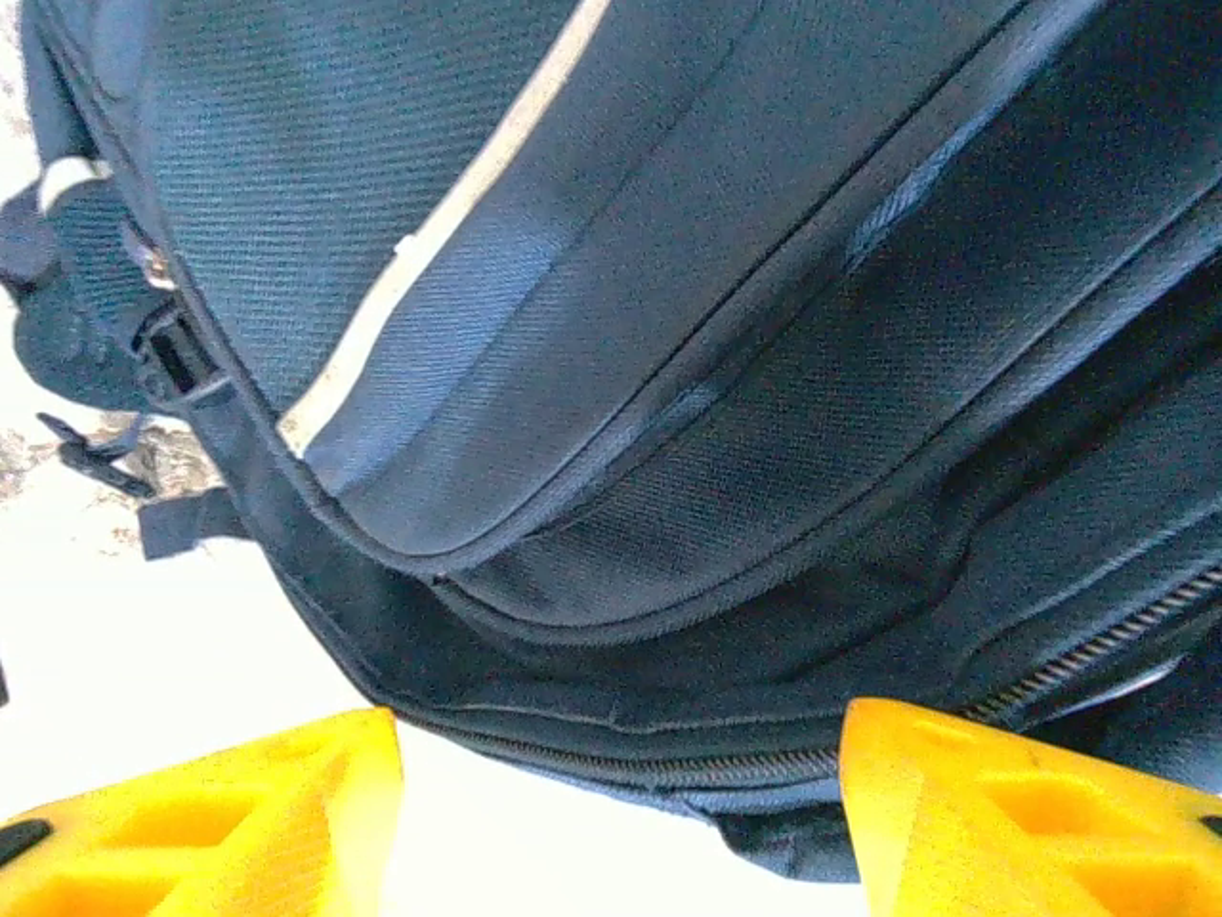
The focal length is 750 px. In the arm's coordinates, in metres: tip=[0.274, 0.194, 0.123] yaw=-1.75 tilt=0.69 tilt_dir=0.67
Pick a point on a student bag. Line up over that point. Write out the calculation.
Student bag: at (631, 383)
Where the gripper would land: (745, 662)
Gap right in the image ~ -0.014 m
Gap up in the image ~ 0.048 m
Image right, in the arm's axes = (cos(yaw), sin(yaw)) = (cos(-1.75), sin(-1.75)) = (-0.178, -0.984)
Image up, in the arm's axes = (-sin(yaw), cos(yaw)) = (0.984, -0.178)
Move = gap right * image right + gap up * image up = -0.014 * (-0.178, -0.984) + 0.048 * (0.984, -0.178) = (0.050, 0.005) m
Goal = tip + move = (0.274, 0.194) + (0.050, 0.005) = (0.324, 0.199) m
Length of the move = sqrt(0.050**2 + 0.005**2) = 0.050 m
Lined up already (within 0.02 m)? 0.050 >= 0.02, so no
